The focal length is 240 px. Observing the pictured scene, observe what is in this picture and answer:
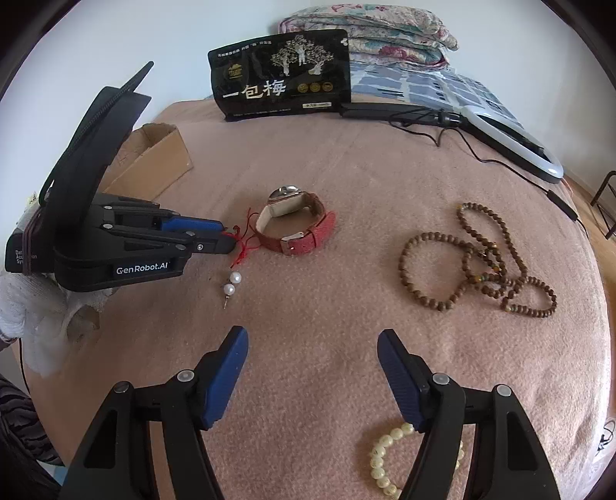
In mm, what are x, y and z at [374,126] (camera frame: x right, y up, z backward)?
(94, 206, -294)

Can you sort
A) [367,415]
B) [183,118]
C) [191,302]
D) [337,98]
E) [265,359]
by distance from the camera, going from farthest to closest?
[183,118]
[337,98]
[191,302]
[265,359]
[367,415]

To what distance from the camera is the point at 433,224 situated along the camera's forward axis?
18.6 cm

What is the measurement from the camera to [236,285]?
0.171 m

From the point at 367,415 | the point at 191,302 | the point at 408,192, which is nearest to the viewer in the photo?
the point at 367,415

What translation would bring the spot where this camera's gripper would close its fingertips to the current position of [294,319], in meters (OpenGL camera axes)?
(-0.011, 0.002, -0.024)

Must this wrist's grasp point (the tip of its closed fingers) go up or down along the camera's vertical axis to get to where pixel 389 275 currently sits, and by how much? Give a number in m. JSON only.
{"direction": "up", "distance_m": 0.031}

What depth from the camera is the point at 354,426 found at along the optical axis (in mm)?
114

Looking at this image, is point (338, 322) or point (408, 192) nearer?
point (338, 322)

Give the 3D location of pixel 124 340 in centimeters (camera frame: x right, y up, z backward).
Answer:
(-15.9, -6.2, -15.0)

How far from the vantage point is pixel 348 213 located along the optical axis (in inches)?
7.85

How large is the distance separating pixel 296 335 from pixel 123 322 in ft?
0.516

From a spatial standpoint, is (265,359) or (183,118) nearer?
(265,359)

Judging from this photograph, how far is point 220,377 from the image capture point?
0.076 metres

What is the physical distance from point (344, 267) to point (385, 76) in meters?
0.761

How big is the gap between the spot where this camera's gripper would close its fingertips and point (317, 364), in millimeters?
24

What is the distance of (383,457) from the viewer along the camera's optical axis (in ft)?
0.332

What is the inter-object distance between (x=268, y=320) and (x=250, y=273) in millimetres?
41

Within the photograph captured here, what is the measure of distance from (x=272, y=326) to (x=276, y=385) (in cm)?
3.9

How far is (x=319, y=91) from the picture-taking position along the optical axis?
0.986 feet

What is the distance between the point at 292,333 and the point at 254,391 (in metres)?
0.045

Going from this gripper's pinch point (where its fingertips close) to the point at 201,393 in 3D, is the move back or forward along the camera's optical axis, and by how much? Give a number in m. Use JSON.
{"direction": "back", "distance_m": 0.064}

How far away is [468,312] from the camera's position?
0.141m

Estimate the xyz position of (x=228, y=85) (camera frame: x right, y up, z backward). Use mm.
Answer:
(-138, 309, -296)

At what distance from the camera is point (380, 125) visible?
29.7cm

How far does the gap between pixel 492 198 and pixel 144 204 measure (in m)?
0.357
